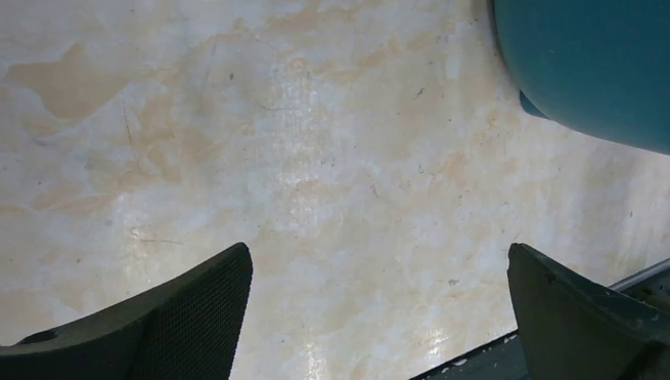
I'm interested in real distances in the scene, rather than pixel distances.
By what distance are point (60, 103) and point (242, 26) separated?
0.09 meters

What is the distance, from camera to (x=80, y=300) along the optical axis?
0.748 ft

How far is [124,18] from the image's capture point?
20.6 cm

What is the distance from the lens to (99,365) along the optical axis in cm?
7.3

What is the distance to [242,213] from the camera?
25.4 cm

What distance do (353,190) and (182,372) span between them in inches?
7.61

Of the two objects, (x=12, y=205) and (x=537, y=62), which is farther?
(x=537, y=62)

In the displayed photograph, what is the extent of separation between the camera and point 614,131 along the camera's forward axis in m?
0.25

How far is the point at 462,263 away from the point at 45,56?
29.6 centimetres

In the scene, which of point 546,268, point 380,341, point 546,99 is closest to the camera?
point 546,268

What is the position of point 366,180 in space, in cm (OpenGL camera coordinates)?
(2.1, 0.6, -28.7)

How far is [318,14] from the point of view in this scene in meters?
0.24

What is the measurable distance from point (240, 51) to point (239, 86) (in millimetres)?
17

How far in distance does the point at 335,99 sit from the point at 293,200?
64 millimetres

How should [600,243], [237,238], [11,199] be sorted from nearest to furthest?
[11,199], [237,238], [600,243]

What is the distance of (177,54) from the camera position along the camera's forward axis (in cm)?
21.9

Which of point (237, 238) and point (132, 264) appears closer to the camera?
point (132, 264)

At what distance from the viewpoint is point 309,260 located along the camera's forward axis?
283mm

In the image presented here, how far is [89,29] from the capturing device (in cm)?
20.1

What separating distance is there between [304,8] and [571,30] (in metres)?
0.14

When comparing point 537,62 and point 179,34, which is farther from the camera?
point 537,62

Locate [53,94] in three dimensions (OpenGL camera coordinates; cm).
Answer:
(-12.0, 4.1, -20.2)

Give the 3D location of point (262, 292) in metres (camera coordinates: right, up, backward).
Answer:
(-0.043, -0.062, -0.273)
